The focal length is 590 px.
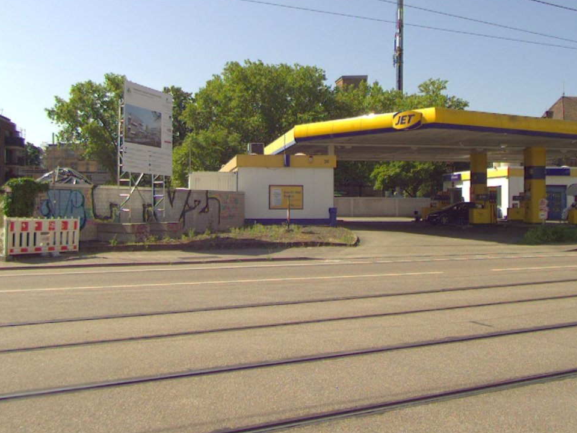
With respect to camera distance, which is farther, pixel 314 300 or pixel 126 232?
pixel 126 232

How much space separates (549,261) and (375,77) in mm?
62704

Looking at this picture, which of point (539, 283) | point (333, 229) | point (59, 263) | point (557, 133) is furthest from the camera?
point (557, 133)

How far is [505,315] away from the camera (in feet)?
26.1

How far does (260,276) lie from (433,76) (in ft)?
231

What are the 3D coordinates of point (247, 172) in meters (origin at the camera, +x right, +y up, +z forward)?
(-2.16, 2.22, 30.76)

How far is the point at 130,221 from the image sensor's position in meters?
19.7

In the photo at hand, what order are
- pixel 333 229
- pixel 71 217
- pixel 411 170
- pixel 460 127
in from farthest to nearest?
pixel 411 170 > pixel 460 127 > pixel 333 229 > pixel 71 217

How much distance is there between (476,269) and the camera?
1325cm

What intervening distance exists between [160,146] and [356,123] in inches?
456

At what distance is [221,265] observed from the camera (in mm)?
14126

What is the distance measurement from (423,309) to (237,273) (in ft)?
15.8

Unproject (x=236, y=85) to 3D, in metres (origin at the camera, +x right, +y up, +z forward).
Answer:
(-6.33, 15.23, 71.24)

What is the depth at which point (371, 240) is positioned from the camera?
74.4 feet

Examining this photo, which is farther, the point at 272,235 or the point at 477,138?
the point at 477,138

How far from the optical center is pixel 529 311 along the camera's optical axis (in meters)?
8.43

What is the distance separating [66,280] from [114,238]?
8270 mm

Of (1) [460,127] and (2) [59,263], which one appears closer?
(2) [59,263]

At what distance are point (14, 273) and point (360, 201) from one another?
54.1 metres

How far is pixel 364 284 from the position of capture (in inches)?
421

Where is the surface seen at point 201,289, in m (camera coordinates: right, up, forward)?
(-1.46, -1.17, 9.85)

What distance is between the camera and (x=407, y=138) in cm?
3553

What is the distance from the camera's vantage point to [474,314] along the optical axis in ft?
26.6
